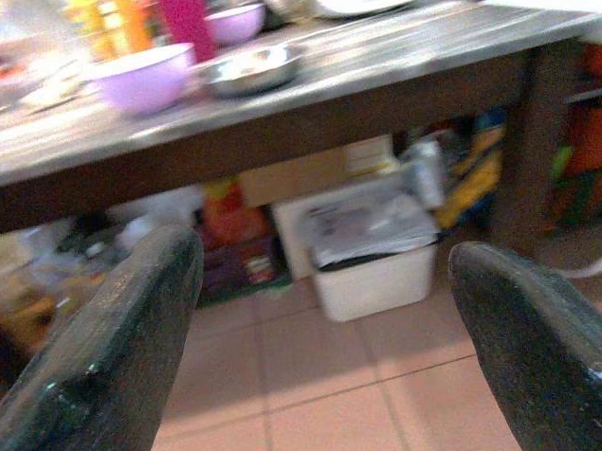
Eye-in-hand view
> At what distance from the camera does pixel (45, 276) appear, in m? Leave out the unit.
0.943
> Please estimate how far pixel (125, 362) lies from pixel (164, 327). I need it in m. Leave out the unit.
0.014
> Distance of pixel (105, 392) from the lens, in m? Leave out the unit.
0.057
> Compute the depth of pixel (30, 36) in camera coordinates. I need it in m. Leave out the unit.
0.899
> Compute the norm of the vector from pixel (91, 419) to pixel (105, 392). I need it in m. Leave out the unit.
0.004
> Find the depth of pixel (164, 327). I need it in m. Leave out the unit.
0.075
